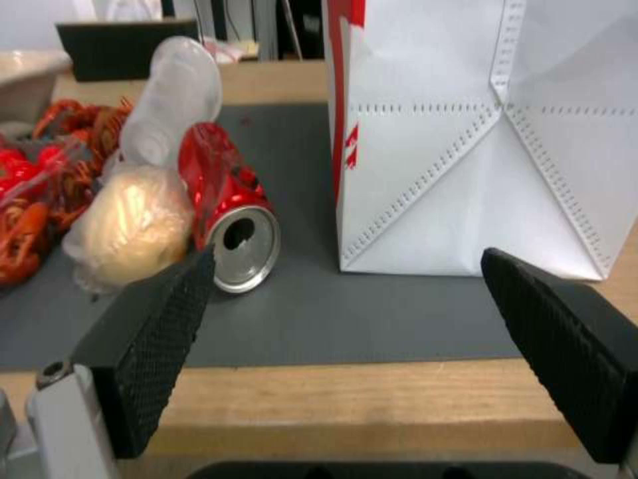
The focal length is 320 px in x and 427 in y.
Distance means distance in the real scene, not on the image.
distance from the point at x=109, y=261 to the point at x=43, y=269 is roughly 78 millimeters
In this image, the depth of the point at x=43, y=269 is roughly 261 millimeters.
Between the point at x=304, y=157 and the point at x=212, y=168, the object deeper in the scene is the point at x=304, y=157.
